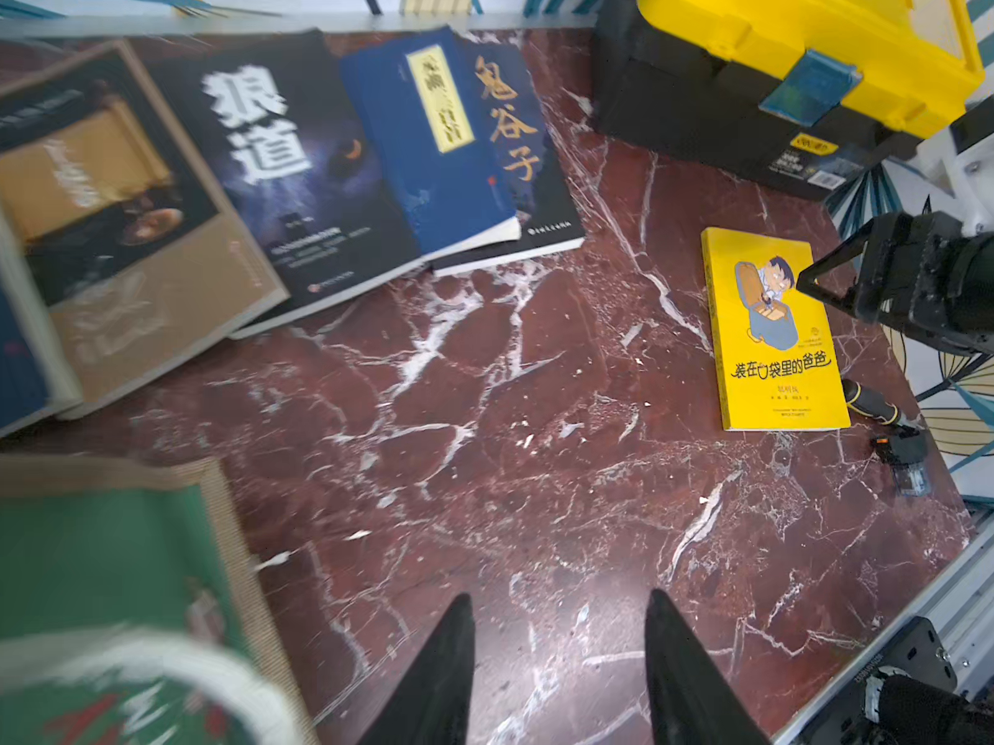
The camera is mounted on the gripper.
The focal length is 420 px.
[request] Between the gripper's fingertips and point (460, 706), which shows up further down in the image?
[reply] Point (460, 706).
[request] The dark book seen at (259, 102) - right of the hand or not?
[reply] No.
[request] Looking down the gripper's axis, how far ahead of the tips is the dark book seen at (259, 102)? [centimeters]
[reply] Approx. 32.2 cm.
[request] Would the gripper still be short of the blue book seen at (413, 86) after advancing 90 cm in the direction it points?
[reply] No.
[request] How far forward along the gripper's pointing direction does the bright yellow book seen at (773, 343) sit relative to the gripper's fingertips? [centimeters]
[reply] Approx. 35.5 cm.
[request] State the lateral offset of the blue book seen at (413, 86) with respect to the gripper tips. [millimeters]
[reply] Left 126 mm.
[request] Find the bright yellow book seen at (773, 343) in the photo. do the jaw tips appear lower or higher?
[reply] Lower.
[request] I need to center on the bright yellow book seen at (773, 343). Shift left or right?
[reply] Right.
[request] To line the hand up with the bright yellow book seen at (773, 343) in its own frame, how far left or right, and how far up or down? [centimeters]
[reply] Right 23.4 cm, down 9.1 cm.
